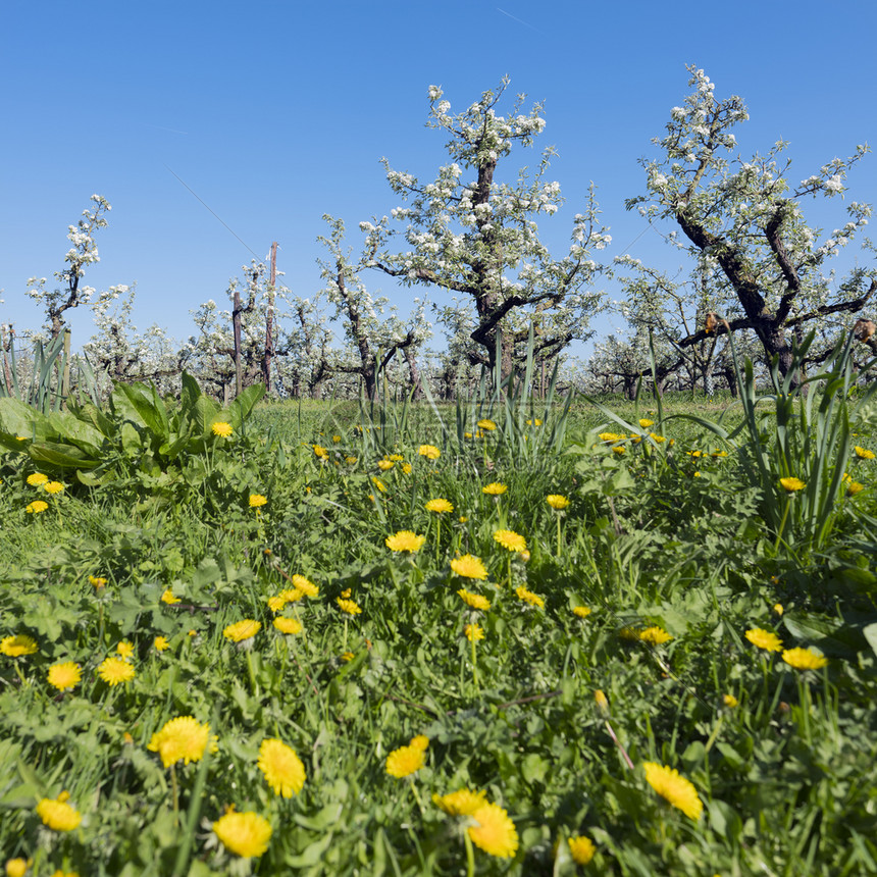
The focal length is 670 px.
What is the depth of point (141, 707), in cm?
46.1
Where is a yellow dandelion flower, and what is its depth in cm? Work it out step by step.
Position in the image: (182, 740)
Opposite edges: (147, 747), (214, 736)
Apparent size = √((214 − 147)² + (747 − 736)²) = 68 px
Actual size ≈ 4.2 cm
Distance = focal length × actual size / apparent size = 670 × 4.2 / 68 = 41.4 cm
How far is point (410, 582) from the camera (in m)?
0.510
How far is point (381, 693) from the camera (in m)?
0.456
